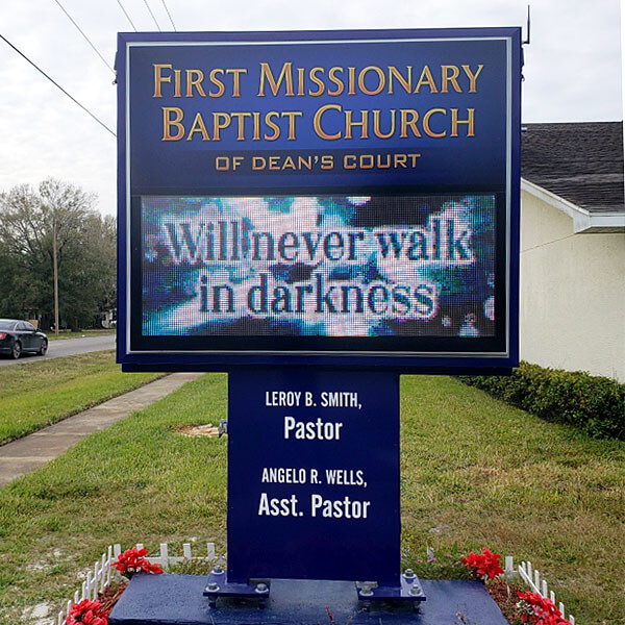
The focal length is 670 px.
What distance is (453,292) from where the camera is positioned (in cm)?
367

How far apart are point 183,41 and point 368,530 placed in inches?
118

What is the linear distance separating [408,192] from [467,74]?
737 millimetres

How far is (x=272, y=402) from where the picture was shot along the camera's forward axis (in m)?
3.99

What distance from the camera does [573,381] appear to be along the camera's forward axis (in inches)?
338

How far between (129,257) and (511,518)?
3747 millimetres

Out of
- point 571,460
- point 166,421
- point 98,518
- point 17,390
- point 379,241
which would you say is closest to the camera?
point 379,241

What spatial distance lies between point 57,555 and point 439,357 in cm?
309

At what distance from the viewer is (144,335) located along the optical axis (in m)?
3.84

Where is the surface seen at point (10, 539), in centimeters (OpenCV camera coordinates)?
(-226, 170, 501)

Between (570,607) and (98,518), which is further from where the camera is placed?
(98,518)

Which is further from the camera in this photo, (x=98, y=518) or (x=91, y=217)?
(x=91, y=217)

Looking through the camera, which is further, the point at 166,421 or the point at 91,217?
the point at 91,217

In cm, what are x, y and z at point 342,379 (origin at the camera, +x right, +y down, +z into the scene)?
(18, 40, 395)

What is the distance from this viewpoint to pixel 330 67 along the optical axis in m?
3.76

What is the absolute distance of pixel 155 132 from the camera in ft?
12.5

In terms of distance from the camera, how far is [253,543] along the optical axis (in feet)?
13.0

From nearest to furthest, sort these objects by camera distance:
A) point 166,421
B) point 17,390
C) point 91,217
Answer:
point 166,421 < point 17,390 < point 91,217

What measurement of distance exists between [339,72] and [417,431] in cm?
578

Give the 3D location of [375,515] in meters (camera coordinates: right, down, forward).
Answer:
(0.37, 1.18, 3.90)

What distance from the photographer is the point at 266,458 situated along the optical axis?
3967mm

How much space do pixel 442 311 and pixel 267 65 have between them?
5.59 feet

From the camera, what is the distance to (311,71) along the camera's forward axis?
12.4 ft
